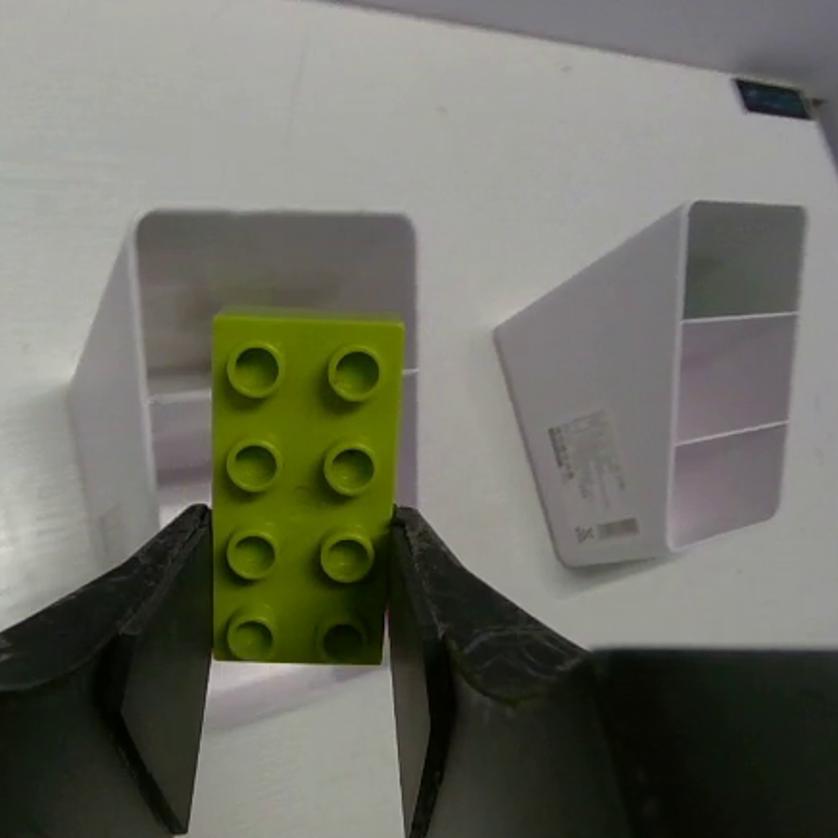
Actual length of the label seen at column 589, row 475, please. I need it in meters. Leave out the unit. 0.063
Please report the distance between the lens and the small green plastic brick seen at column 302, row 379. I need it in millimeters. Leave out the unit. 131
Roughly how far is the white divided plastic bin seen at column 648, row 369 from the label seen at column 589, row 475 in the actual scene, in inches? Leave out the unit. 2.6
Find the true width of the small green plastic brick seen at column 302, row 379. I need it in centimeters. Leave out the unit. 3.2
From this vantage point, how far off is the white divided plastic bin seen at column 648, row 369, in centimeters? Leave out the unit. 34.2
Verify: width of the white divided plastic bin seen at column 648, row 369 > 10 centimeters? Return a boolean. True
